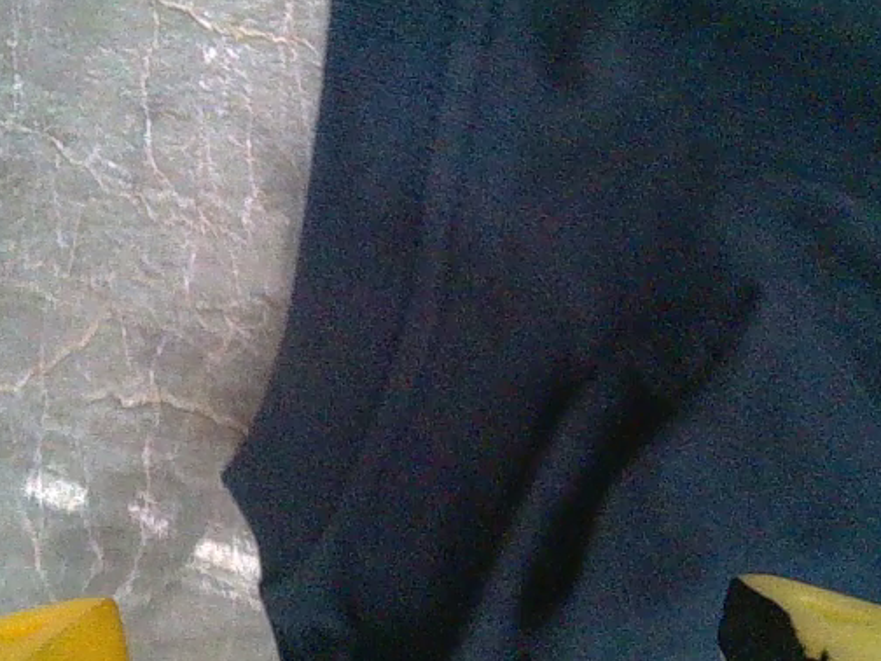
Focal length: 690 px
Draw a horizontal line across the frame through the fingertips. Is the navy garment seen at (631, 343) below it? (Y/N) N
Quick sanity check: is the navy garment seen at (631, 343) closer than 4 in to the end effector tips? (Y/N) Y
